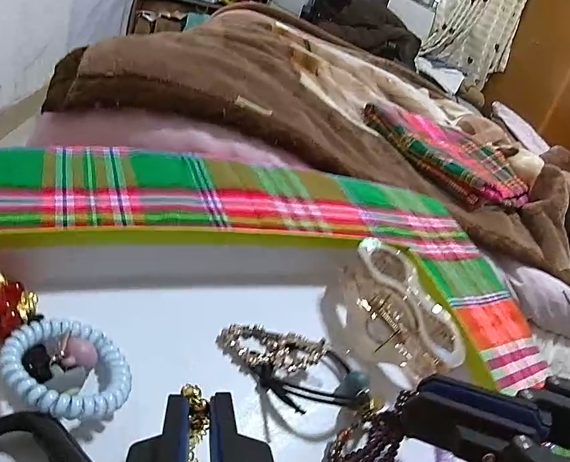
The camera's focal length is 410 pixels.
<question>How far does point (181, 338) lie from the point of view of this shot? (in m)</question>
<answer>The camera is 0.182 m from point (181, 338).</answer>
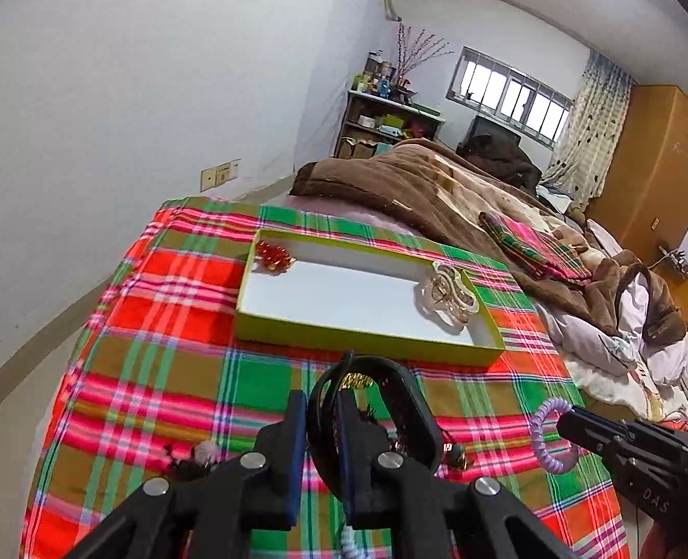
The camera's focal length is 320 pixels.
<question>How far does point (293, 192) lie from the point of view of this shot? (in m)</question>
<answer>The camera is 0.619 m from point (293, 192).</answer>
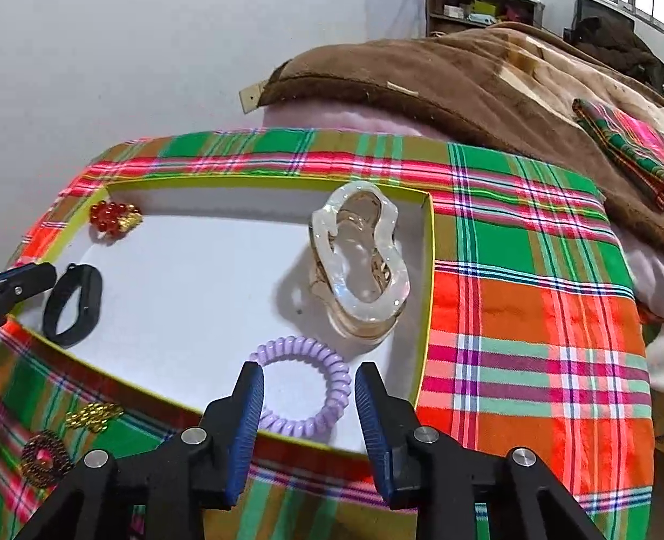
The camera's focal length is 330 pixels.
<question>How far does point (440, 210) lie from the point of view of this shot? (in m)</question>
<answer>The camera is 0.231 m from point (440, 210).</answer>
